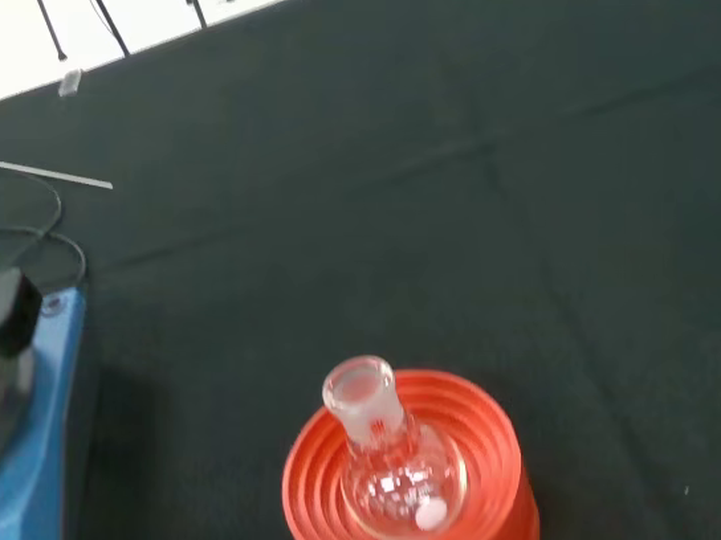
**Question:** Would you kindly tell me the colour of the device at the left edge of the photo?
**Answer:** The device at the left edge is mainly blue, with some black and grey parts.

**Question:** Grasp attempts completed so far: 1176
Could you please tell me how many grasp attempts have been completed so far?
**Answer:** So far, 1176 grasp attempts have been completed.

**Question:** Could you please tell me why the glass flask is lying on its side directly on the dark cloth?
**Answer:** The flask is actually sitting in a ringed holder, not lying directly on the cloth.

**Question:** Which object has the greater depth, the point at (141, 97) or the round-bottom flask located at (392, 471)?
**Answer:** The point at (141, 97).

**Question:** How far away does the point at (333, 111) sit from the point where this was shot? Answer in cm. Round it. Write numbers in words.
**Answer:** Sixty-two centimetres.

**Question:** camera to the point at (220, 176) distance pls
Answer in cm. Round it. Write numbers in words.
**Answer:** Sixty centimetres.

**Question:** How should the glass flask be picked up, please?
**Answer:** Gently, by the neck.

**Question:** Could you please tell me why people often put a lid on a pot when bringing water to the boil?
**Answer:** A lid keeps heat in, so the water boils faster and uses less energy.

**Question:** Which is the more faraway one, the point at (146, 430) or the point at (550, 61)?
**Answer:** The point at (550, 61).

